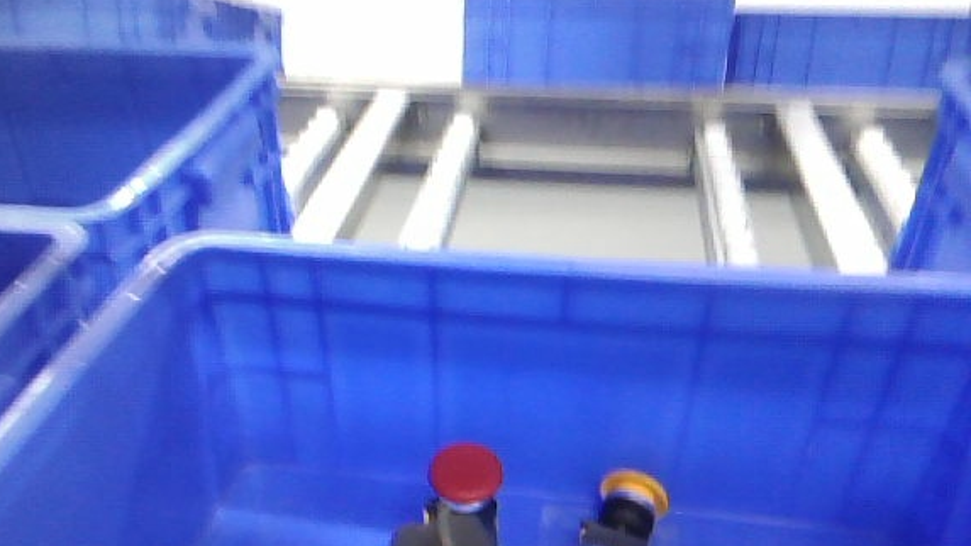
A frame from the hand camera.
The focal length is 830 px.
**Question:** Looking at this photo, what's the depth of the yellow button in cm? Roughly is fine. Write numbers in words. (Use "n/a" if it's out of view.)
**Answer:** forty-four centimetres

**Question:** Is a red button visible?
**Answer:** yep

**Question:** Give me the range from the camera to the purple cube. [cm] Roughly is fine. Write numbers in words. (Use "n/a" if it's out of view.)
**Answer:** n/a

